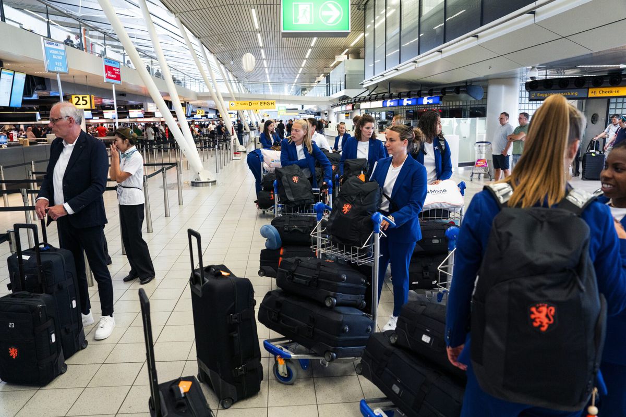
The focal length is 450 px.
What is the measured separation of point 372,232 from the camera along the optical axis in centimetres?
325

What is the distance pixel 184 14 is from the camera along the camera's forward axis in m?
17.9

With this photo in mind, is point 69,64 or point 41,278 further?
point 69,64

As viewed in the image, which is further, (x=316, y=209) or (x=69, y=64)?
(x=69, y=64)

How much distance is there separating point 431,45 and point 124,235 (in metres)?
11.8

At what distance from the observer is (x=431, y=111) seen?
18.4 feet

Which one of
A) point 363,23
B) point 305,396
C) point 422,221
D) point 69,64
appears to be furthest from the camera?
point 363,23

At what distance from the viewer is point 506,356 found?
133 centimetres

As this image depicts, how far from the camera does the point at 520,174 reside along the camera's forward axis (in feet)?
4.99

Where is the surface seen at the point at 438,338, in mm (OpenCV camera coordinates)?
(701, 724, 2520)

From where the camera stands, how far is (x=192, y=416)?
200 cm

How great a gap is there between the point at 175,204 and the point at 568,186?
9.41m

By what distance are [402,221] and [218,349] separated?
5.12 feet

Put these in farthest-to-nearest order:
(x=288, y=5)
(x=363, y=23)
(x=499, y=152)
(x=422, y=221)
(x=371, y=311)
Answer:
(x=363, y=23) > (x=499, y=152) > (x=288, y=5) > (x=422, y=221) > (x=371, y=311)

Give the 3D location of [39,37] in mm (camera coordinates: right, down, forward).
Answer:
(-7461, -4667, 12367)

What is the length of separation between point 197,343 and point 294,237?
2.20 m

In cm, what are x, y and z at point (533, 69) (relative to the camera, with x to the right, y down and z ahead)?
(639, -404, 1309)

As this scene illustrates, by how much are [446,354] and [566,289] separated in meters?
1.33

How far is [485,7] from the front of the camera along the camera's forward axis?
10383 millimetres

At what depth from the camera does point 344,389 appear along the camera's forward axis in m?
3.03

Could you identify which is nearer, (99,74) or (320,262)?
(320,262)

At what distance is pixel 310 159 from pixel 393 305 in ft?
8.79

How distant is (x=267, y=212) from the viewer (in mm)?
8797
